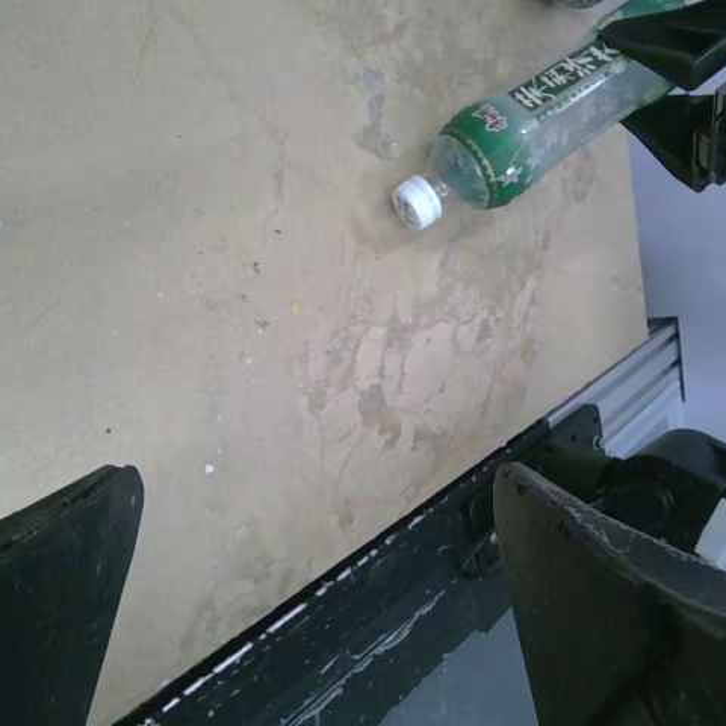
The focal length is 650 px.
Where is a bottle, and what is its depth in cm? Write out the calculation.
Location: (510, 136)
Edges: (525, 81), (574, 152)
Apparent span = √((574 - 525)² + (152 - 81)²) = 86 px
Real span ≈ 5.2 cm
Depth = focal length × real span / apparent span = 650 × 5.2 / 86 = 39.3 cm
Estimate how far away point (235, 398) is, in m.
0.35
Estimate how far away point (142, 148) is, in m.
0.31
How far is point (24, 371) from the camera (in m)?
0.28
